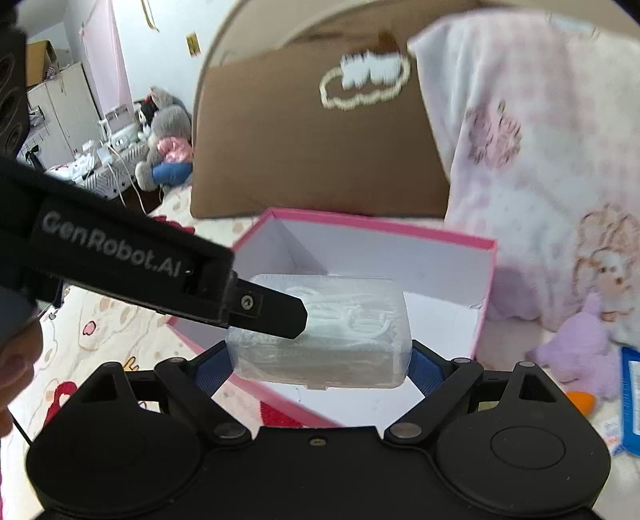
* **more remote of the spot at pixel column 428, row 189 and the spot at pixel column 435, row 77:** spot at pixel column 428, row 189
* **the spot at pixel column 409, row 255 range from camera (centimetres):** 32.6
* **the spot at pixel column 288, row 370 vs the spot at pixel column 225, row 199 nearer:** spot at pixel column 288, row 370
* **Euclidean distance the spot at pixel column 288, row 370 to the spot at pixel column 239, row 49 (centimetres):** 82.0
